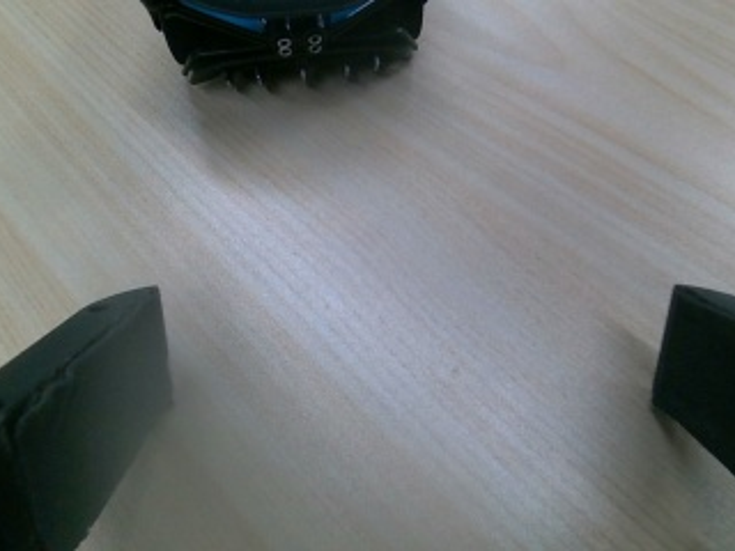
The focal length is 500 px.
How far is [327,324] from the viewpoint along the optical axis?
10.3 cm

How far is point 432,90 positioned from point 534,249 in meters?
0.052

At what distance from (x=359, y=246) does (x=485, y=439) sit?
0.157 feet

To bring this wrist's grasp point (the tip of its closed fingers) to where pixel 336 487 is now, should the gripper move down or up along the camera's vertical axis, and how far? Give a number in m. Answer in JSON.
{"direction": "down", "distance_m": 0.030}

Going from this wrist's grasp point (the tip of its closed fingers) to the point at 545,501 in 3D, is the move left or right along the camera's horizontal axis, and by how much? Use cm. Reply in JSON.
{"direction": "right", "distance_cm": 2.3}

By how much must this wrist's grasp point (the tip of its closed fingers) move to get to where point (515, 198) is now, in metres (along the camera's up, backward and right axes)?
(0.027, -0.005, 0.026)

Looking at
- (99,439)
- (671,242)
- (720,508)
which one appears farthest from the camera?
(671,242)

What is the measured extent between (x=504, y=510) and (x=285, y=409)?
4.4 cm

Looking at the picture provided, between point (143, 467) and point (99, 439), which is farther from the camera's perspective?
point (143, 467)

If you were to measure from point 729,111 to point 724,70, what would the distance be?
0.016m

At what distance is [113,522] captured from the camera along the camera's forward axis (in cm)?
8.7

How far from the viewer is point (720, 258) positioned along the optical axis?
110 millimetres

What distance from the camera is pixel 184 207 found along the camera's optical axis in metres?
0.116

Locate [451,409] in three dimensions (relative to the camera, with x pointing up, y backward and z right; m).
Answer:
(-0.026, -0.096, 0.016)

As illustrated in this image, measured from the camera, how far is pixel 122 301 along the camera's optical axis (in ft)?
0.254

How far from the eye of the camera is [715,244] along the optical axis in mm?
112

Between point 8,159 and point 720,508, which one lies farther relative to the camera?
point 8,159

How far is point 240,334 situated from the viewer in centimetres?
10.3

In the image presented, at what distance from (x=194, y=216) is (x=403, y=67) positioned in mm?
70

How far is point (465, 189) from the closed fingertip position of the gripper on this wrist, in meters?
0.033

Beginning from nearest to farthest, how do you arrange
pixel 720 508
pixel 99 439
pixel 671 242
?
pixel 99 439 < pixel 720 508 < pixel 671 242

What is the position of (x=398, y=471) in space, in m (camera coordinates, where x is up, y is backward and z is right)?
(-0.036, -0.091, 0.006)

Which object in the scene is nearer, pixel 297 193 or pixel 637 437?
pixel 637 437

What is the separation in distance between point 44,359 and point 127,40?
0.117m

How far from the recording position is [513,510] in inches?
3.46

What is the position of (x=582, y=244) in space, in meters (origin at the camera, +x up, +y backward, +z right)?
(0.007, -0.112, 0.048)

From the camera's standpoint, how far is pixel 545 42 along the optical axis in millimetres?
141
